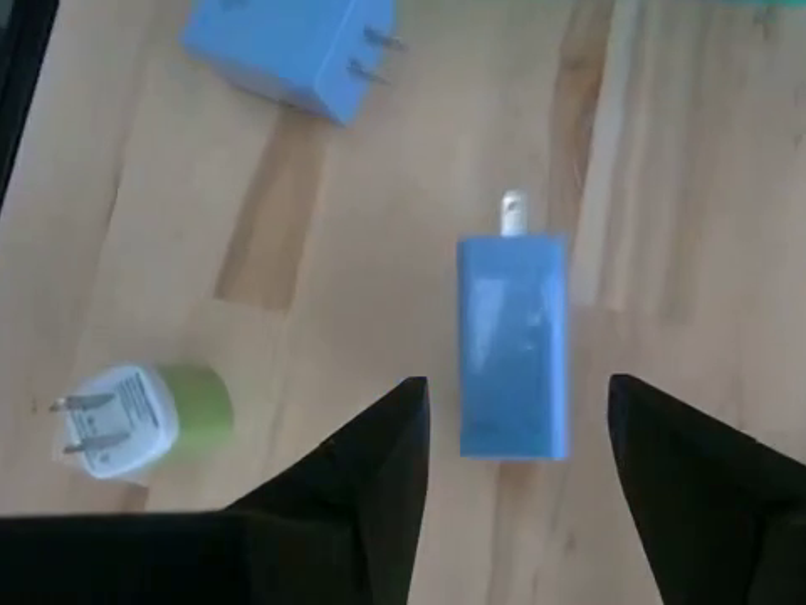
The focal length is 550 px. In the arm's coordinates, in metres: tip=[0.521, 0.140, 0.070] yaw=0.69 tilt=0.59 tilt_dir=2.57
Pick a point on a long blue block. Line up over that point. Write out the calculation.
Long blue block: at (514, 343)
Spot straight below the gripper: (539, 397)
Error right in the image ≈ -0.006 m
Error up in the image ≈ 0.014 m
Image right, in the arm's axes = (cos(yaw), sin(yaw)) = (cos(0.69), sin(0.69)) = (0.771, 0.637)
Image up, in the arm's axes = (-sin(yaw), cos(yaw)) = (-0.637, 0.771)
Move = error right × image right + error up × image up = -0.006 × (0.771, 0.637) + 0.014 × (-0.637, 0.771) = (-0.014, 0.007) m
Target = tip + move = (0.521, 0.140) + (-0.014, 0.007) = (0.507, 0.147) m
Length of the move = √((-0.014)² + 0.007²) = 0.016 m
Lined up before moving (within 0.02 m)? 0.016 < 0.02, so yes
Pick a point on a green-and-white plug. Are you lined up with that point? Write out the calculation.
Green-and-white plug: at (141, 417)
Spot straight below the gripper: (539, 397)
Error right in the image ≈ -0.116 m
Error up in the image ≈ -0.005 m
Image right, in the arm's axes = (cos(yaw), sin(yaw)) = (cos(0.69), sin(0.69)) = (0.771, 0.637)
Image up, in the arm's axes = (-sin(yaw), cos(yaw)) = (-0.637, 0.771)
Move = error right × image right + error up × image up = -0.116 × (0.771, 0.637) + (-0.005) × (-0.637, 0.771) = (-0.086, -0.078) m
Target = tip + move = (0.521, 0.140) + (-0.086, -0.078) = (0.435, 0.062) m
Length of the move = √((-0.086)² + (-0.078)²) = 0.116 m
Lined up (within 0.02 m)? 0.116 ≥ 0.02, so no
